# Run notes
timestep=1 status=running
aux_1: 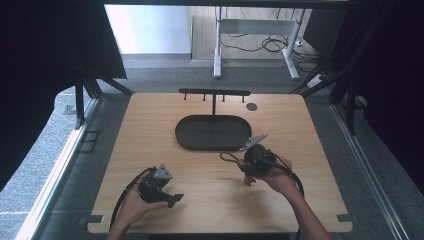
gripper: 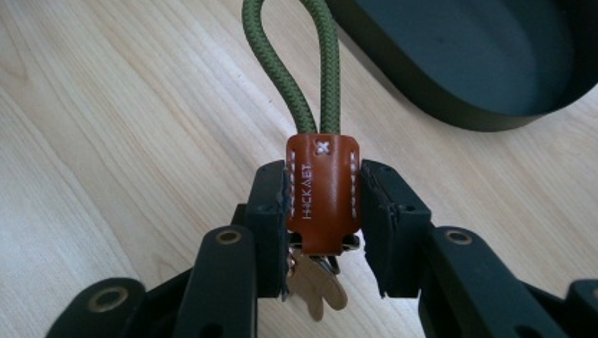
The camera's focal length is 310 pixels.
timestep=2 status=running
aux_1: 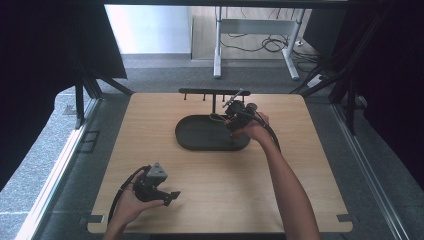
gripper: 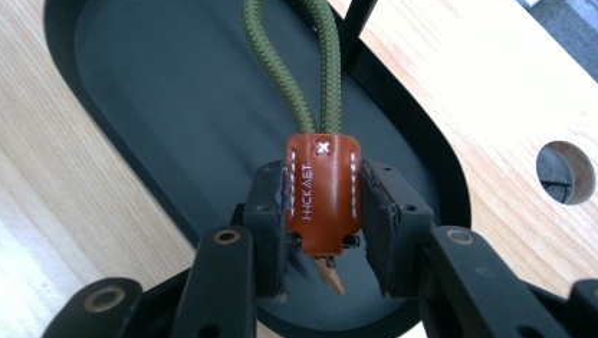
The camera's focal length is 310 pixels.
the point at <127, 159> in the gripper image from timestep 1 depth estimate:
18.6 cm.
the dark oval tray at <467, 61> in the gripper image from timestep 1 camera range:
21.7 cm.
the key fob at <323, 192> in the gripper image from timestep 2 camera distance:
9.1 cm.
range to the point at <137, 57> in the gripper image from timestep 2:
20.4 cm.
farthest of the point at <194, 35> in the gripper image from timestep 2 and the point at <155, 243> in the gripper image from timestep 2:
The point at <194, 35> in the gripper image from timestep 2.
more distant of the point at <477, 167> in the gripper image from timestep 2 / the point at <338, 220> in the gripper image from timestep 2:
The point at <477, 167> in the gripper image from timestep 2.
